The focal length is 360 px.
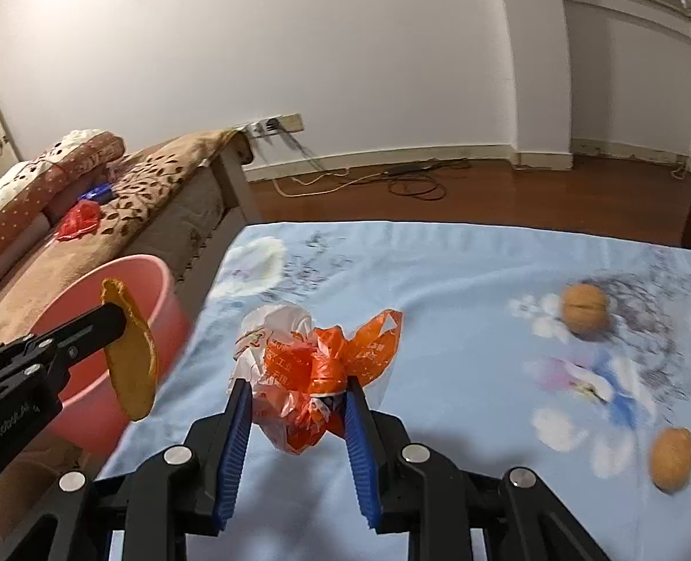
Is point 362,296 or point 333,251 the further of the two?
point 333,251

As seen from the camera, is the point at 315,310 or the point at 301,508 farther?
the point at 315,310

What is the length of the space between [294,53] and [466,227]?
146.3 centimetres

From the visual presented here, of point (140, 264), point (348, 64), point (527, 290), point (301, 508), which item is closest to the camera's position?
point (301, 508)

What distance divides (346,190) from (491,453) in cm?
145.9

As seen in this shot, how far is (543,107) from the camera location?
124.5 centimetres

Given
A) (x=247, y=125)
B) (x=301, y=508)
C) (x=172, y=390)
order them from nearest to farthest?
(x=301, y=508), (x=172, y=390), (x=247, y=125)

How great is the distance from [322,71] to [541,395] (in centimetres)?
159.4

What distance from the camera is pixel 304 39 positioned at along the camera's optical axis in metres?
1.317

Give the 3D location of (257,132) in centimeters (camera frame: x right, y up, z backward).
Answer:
(-41.9, 74.0, -163.2)

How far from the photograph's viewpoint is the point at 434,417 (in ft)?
0.676

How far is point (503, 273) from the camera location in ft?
0.911

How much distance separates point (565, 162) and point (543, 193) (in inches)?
11.39

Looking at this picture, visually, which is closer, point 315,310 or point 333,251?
point 315,310

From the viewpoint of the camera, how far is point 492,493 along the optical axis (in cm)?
6.6

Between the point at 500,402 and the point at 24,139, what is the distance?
302.6cm

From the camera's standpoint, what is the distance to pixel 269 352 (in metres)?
0.119

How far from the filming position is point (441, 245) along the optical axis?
31.1 centimetres

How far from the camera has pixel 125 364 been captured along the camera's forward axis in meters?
0.149

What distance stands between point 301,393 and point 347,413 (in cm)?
1.7

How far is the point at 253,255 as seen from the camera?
35.3cm

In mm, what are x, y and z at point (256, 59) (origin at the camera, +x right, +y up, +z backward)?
(-374, 1030, -1389)

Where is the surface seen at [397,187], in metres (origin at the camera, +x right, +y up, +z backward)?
(0.227, 0.398, -1.489)
